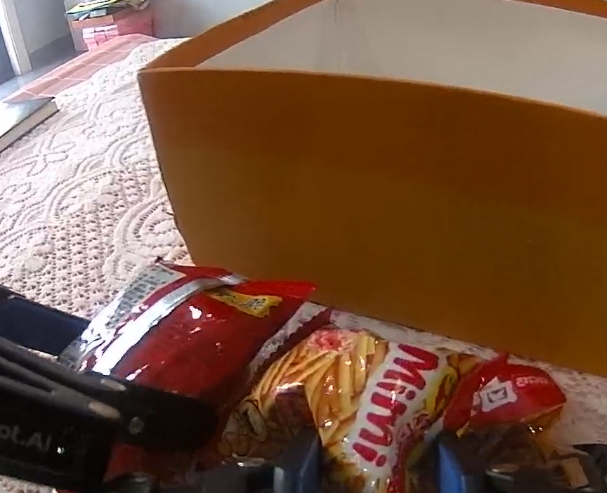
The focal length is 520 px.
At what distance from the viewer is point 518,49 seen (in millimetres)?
336

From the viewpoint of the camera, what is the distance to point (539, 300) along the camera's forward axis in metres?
0.203

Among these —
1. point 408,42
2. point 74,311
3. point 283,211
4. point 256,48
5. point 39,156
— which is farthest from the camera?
point 39,156

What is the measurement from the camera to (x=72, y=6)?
235.8 centimetres

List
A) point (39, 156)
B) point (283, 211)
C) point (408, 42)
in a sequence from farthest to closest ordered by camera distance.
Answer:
point (39, 156)
point (408, 42)
point (283, 211)

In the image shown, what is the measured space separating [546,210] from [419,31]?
242 millimetres

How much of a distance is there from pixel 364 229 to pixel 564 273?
86mm

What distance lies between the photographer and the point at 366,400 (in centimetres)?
13.2

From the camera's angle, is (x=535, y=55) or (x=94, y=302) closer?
(x=94, y=302)

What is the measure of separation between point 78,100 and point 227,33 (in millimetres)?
367

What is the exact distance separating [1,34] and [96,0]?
857 millimetres

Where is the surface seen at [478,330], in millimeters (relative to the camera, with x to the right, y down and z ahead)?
(80, 38, 231)

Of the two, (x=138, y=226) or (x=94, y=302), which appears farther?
(x=138, y=226)

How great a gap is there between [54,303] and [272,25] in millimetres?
224

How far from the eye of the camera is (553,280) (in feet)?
0.631

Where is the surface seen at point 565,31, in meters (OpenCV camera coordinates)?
(0.172, -0.155, 0.310)

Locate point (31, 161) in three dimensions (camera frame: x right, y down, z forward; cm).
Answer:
(-27.1, -9.2, 47.1)

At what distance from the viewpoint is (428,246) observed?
8.49 inches

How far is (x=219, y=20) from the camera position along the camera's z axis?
6.512 ft

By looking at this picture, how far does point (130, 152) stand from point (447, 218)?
1.062ft

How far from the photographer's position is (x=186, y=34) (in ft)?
6.856

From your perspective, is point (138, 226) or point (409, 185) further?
point (138, 226)

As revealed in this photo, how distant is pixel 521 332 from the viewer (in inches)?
8.60
